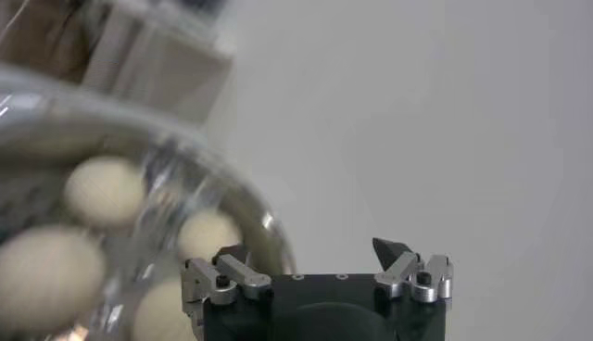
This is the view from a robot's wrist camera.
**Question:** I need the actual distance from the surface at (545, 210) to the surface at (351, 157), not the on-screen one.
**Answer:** 302mm

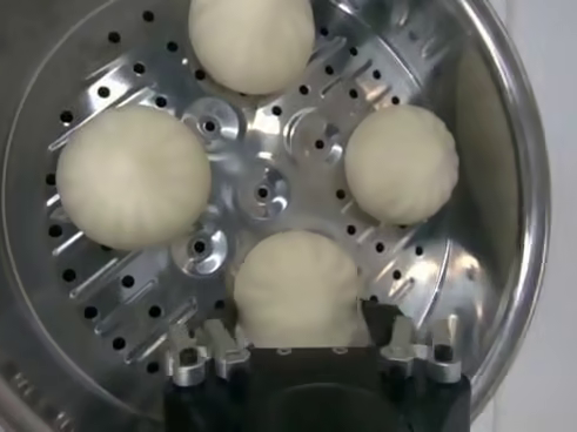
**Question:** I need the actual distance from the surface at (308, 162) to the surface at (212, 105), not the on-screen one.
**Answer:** 70mm

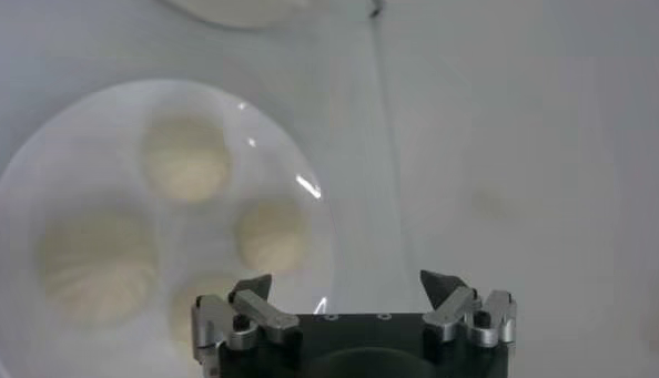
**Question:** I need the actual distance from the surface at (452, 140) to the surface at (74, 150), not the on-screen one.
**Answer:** 476mm

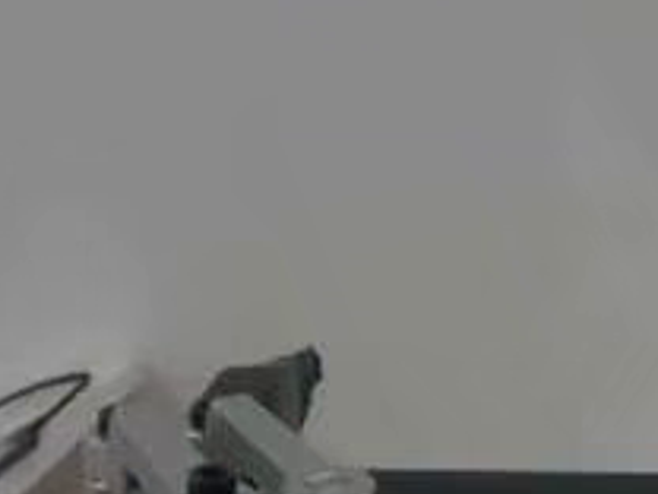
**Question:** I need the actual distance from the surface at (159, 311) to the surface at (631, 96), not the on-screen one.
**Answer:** 355mm

